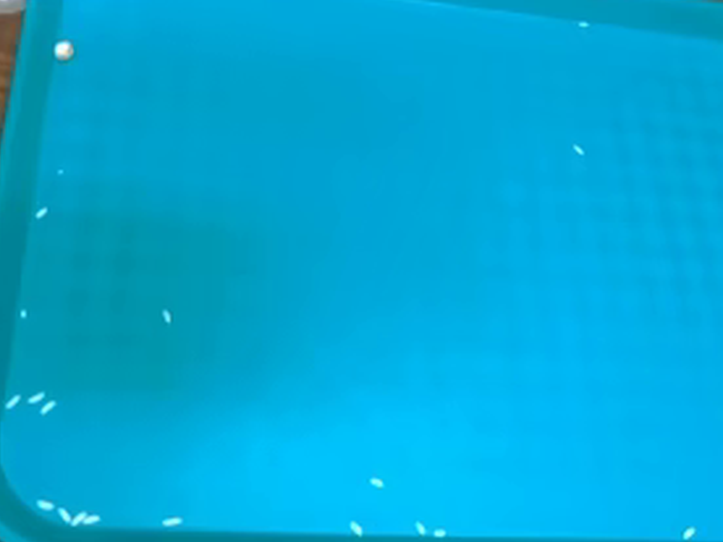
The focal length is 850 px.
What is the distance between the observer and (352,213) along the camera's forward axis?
389 mm

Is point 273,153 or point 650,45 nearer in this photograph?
point 273,153

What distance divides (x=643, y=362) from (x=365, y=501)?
0.481 feet

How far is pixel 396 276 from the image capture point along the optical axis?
0.381 m

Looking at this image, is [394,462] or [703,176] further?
[703,176]

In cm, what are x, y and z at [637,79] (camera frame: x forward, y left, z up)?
(46.3, -14.6, 10.2)

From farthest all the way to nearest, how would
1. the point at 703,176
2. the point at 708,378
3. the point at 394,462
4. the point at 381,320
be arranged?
the point at 703,176, the point at 708,378, the point at 381,320, the point at 394,462

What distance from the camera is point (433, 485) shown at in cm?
34.6

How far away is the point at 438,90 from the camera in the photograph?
0.430 m

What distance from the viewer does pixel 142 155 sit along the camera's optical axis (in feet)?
1.235

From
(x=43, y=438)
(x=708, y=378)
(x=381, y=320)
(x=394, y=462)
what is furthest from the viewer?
(x=708, y=378)

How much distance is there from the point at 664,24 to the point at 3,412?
393mm

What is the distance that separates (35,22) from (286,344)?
0.185m

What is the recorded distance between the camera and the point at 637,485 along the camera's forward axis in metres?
0.367

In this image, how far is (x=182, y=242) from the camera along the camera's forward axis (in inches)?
14.34

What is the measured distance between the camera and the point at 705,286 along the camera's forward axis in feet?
1.371

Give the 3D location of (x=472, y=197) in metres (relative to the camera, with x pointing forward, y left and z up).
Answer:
(0.408, -0.052, 0.035)

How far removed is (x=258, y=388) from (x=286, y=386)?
0.039 ft

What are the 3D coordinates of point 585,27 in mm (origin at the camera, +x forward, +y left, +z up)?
(471, -121, 132)

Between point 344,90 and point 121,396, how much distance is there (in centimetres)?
18.3

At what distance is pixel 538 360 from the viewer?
0.381 m

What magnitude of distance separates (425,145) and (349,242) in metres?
0.067

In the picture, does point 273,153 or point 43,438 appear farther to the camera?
point 273,153
